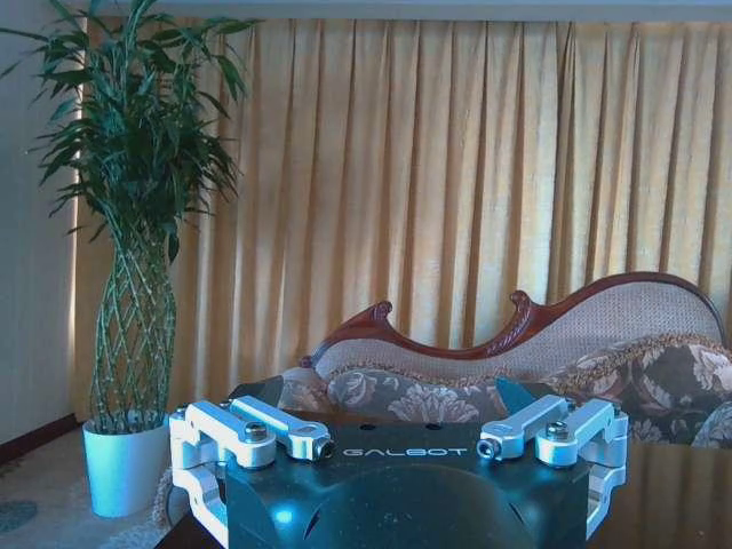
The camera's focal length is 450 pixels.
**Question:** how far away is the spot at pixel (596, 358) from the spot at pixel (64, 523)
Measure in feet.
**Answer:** 6.9

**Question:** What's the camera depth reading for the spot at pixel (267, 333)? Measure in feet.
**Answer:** 8.3

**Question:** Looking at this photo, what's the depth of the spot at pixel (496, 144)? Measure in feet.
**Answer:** 7.8

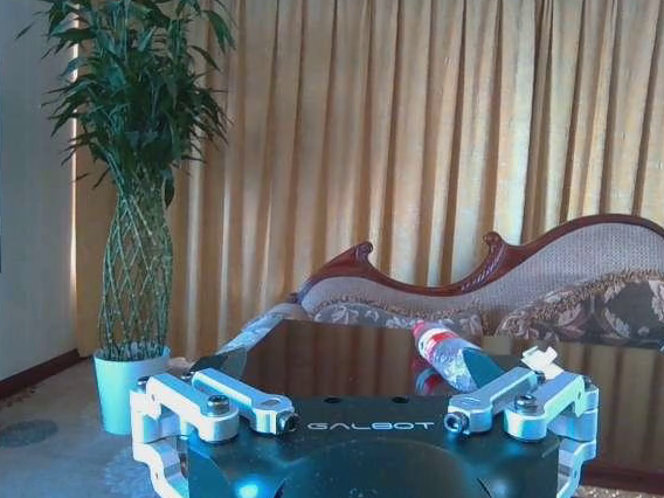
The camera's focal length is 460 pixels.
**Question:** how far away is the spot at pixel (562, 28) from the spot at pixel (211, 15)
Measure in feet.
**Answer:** 6.0

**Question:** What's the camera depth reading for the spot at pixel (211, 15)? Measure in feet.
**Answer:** 7.1

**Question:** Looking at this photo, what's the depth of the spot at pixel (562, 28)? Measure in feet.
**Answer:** 8.0

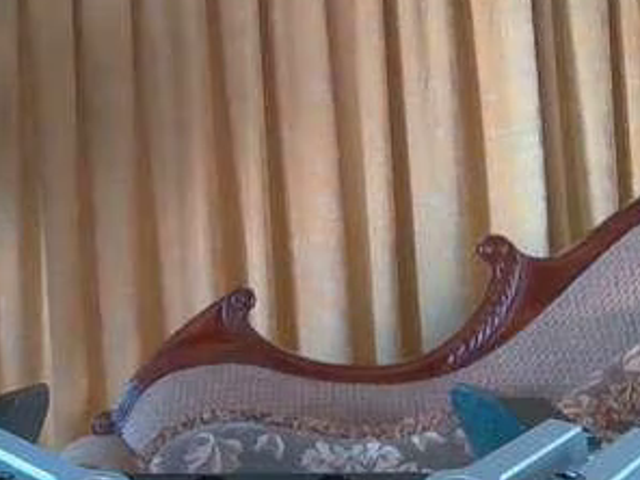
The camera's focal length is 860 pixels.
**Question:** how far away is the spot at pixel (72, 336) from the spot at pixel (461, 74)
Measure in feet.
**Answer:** 4.4

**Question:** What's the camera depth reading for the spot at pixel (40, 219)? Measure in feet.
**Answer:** 7.8

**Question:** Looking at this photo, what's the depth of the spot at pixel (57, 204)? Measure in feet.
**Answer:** 7.8

